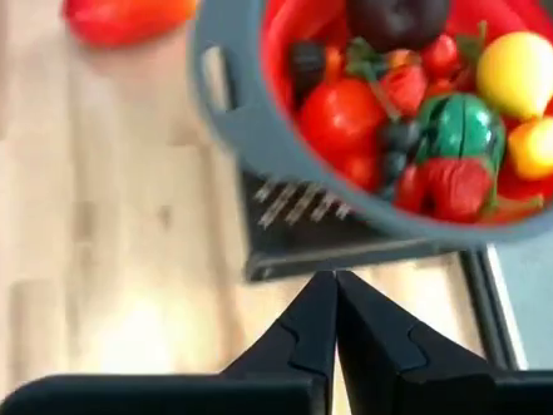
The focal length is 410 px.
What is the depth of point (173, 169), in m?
0.38
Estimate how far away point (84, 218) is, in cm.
35.3
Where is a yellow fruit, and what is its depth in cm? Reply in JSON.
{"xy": [519, 69], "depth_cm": 22.1}
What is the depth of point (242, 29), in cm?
18.0
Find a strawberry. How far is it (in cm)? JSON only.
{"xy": [404, 82], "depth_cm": 21.1}
